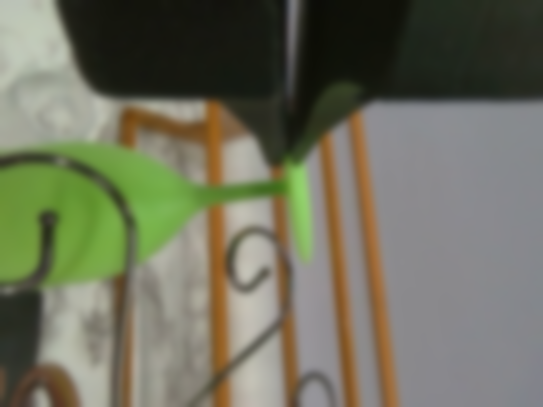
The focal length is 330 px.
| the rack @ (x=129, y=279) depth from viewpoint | 13 centimeters. |
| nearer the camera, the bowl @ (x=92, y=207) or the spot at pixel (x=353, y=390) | The bowl @ (x=92, y=207). |
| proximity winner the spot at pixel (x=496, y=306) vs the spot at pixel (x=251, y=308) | The spot at pixel (x=496, y=306). |
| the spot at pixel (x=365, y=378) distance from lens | 36 centimeters. |
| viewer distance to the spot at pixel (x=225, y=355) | 37 centimeters. |
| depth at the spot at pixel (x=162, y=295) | 49 centimeters. |
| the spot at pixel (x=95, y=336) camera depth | 41 centimeters. |
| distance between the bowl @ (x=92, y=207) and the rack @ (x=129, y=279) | 4 centimeters. |
